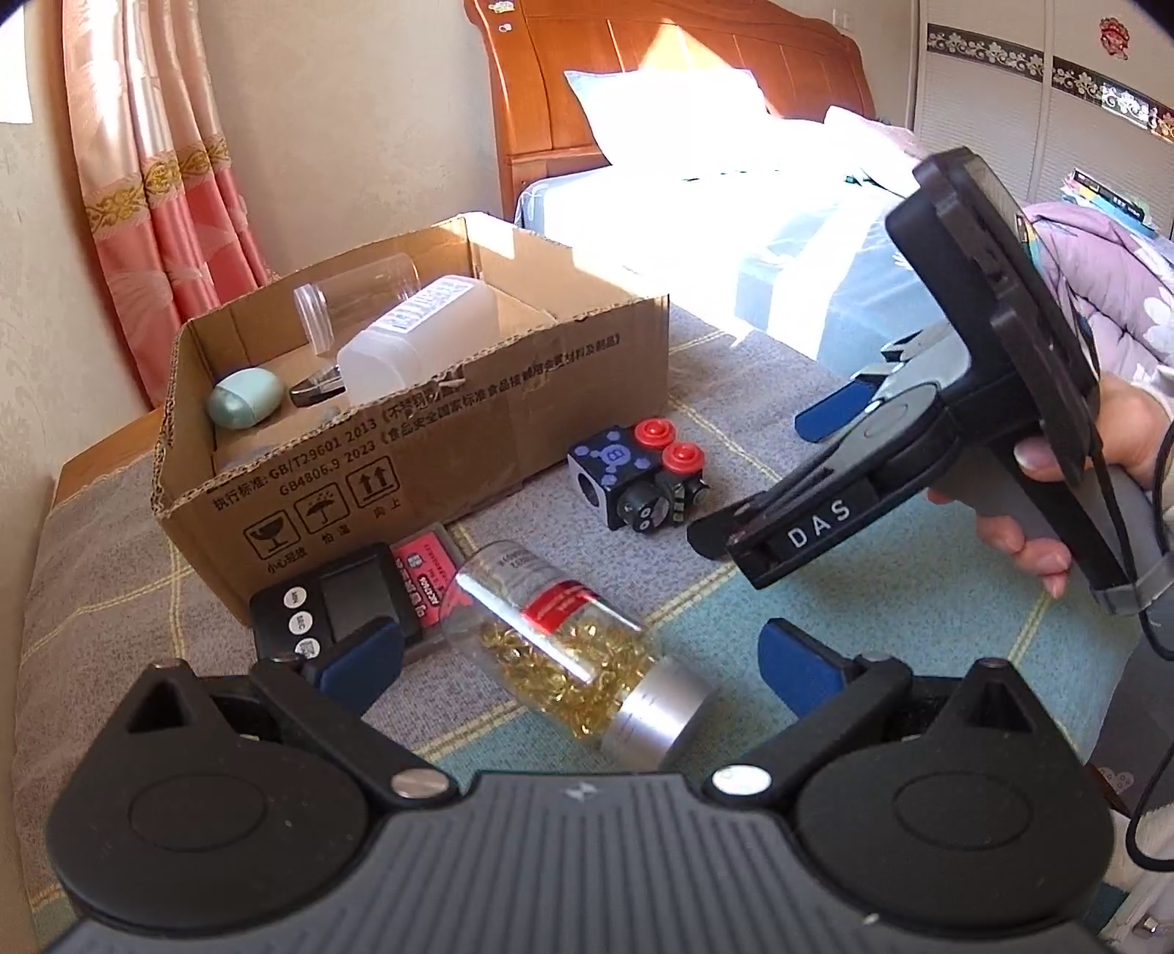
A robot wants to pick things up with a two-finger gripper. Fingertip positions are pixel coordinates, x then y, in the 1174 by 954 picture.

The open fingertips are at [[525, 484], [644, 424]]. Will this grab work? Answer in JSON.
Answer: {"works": false, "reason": "slips"}

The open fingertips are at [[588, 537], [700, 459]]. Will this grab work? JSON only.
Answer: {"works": true}

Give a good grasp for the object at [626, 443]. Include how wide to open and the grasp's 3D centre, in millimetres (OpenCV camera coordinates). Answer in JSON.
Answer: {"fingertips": [[583, 536], [718, 481]], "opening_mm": 73, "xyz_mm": [34, 7, 251]}

